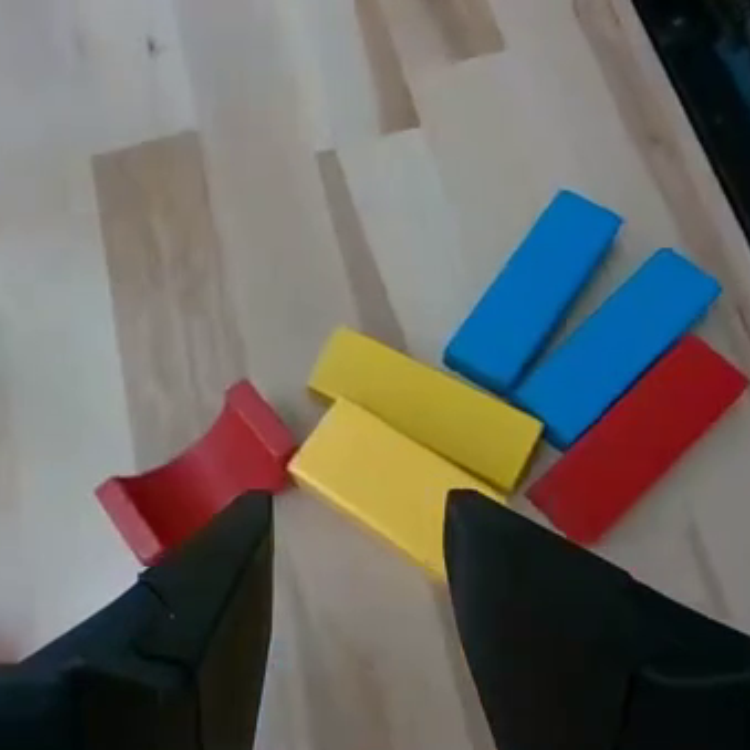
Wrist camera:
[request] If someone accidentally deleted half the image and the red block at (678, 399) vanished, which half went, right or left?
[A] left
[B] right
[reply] B
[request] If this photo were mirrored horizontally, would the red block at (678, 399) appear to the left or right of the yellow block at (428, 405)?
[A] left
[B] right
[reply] A
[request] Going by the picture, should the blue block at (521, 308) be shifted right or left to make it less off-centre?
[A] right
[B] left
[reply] B
